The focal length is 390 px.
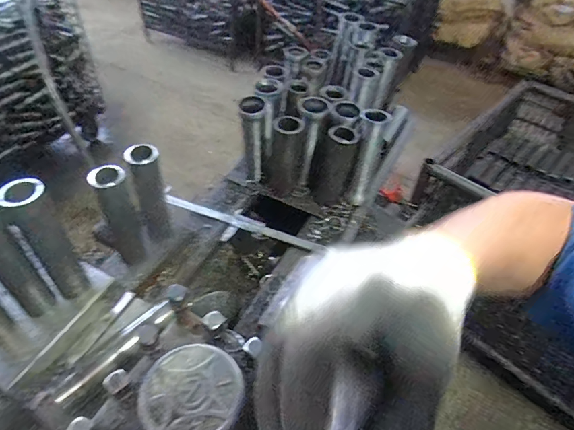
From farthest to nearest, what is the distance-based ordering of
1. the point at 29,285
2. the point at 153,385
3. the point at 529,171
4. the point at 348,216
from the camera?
the point at 529,171, the point at 348,216, the point at 29,285, the point at 153,385

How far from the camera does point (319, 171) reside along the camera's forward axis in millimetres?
789

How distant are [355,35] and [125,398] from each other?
92.6 cm

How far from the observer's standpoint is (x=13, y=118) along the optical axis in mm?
1724

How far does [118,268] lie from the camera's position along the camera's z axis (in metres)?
0.624

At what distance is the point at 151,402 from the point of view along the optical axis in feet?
0.974

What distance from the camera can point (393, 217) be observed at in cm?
92.4

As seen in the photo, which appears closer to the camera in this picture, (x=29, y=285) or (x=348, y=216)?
(x=29, y=285)

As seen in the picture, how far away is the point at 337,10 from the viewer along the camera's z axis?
2366 millimetres

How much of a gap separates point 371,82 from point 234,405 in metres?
0.723

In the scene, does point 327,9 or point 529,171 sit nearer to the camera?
point 529,171

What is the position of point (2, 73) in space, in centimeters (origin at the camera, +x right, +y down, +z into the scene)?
(-123.7, -61.8, 158.9)

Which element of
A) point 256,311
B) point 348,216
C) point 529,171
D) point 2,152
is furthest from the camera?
point 2,152

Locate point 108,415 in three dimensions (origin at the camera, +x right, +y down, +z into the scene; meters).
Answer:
(-0.155, 0.173, 0.323)

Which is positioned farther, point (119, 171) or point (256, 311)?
point (256, 311)

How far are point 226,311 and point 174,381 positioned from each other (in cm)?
41.2

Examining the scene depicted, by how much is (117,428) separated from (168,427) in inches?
2.57

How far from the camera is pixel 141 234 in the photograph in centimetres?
65.8

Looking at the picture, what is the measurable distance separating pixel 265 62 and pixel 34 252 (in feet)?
8.345

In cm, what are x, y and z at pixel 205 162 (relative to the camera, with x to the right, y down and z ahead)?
(-47.3, -30.5, 220.2)

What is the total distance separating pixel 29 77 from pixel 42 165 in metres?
0.456

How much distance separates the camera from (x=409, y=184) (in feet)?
7.233

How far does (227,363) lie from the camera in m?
0.323
